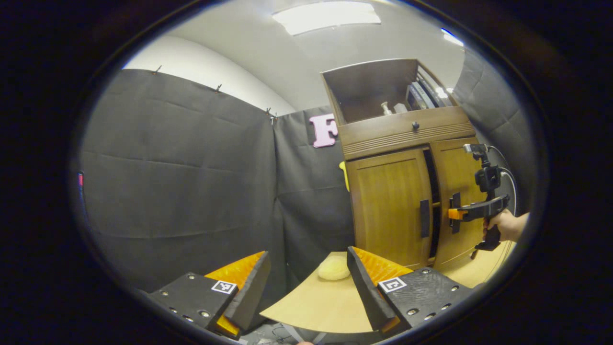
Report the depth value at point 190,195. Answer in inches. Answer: 19.1 inches
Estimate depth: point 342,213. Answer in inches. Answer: 32.1 inches
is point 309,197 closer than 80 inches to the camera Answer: yes
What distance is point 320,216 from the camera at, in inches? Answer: 34.1 inches
